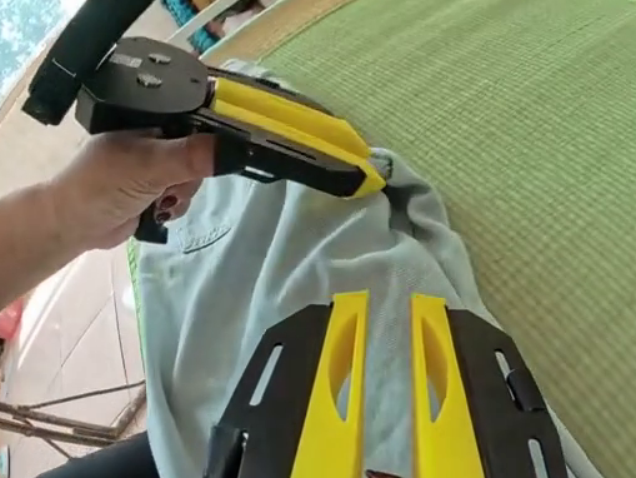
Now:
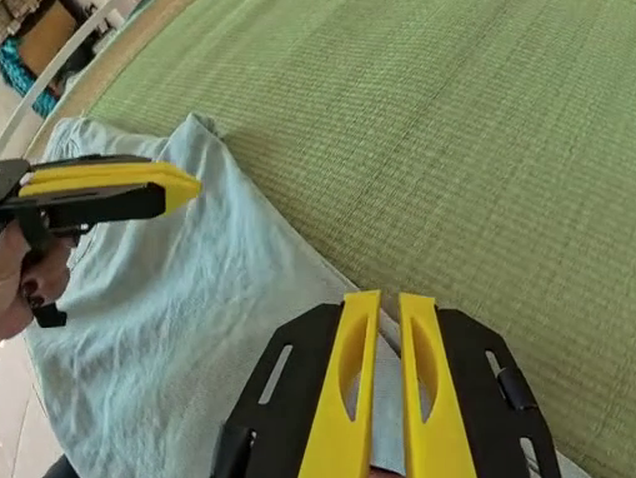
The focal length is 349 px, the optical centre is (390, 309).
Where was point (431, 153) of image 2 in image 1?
out of view
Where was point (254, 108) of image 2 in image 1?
[490, 134]
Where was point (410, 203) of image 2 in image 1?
out of view
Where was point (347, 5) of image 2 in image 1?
[600, 49]
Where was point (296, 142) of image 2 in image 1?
[545, 201]
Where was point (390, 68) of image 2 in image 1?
out of view
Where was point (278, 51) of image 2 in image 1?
[518, 74]
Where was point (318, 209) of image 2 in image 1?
[566, 302]
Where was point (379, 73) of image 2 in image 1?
out of view
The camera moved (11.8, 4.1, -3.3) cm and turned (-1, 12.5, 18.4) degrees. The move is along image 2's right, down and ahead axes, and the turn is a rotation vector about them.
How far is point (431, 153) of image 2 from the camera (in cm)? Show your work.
In image 1: out of view, so can't triangulate
Depth by eye ≈ 25.9 cm
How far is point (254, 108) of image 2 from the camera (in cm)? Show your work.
In image 1: (490, 134)
Lens distortion: too large to triangulate
Depth by eye ≈ 32.1 cm
